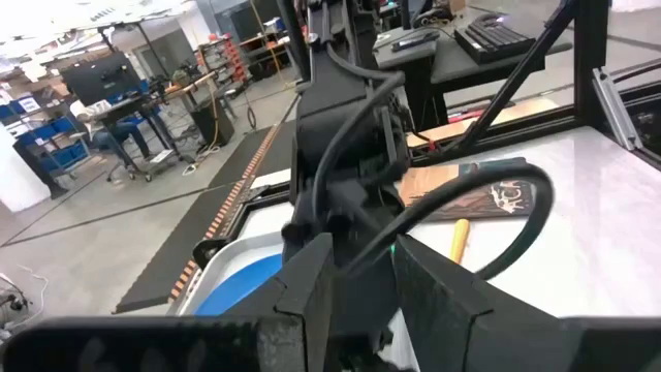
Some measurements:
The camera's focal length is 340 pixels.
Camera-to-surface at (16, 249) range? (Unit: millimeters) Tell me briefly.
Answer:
It's roughly 3618 mm from the lens.
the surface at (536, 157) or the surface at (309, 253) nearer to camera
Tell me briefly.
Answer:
Going with the surface at (309, 253).
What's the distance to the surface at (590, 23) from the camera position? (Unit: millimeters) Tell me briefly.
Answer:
Its depth is about 535 mm.
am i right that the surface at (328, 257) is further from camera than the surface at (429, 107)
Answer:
no
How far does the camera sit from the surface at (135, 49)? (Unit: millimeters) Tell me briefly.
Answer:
Maybe 4639 mm.
